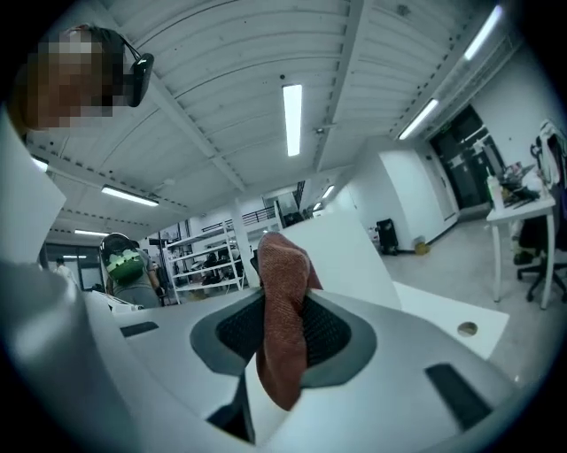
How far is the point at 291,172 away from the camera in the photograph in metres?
3.471

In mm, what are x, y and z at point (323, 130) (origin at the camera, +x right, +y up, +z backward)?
(610, 1445, -1799)

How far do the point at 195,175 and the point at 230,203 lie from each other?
1208 mm

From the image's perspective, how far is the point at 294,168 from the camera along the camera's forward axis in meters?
3.351

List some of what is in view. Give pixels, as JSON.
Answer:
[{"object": "shade", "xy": [341, 251]}, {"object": "cloth", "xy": [284, 310]}]

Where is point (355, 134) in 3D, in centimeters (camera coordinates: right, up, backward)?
(156.3, 194.4, -242.9)

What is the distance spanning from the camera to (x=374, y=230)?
125.68 inches

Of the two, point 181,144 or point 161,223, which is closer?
point 181,144

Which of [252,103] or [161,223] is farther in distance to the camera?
[161,223]

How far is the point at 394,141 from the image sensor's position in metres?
2.465

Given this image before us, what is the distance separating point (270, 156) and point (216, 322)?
295.9 cm

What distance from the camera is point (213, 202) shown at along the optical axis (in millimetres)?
3494

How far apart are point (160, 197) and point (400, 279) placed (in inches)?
202.31

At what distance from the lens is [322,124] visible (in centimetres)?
203.5

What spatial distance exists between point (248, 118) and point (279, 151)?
1.050 metres

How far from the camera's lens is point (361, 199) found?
3.641 metres

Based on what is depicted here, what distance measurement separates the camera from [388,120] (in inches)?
79.67

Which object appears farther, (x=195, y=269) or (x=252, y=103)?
(x=195, y=269)
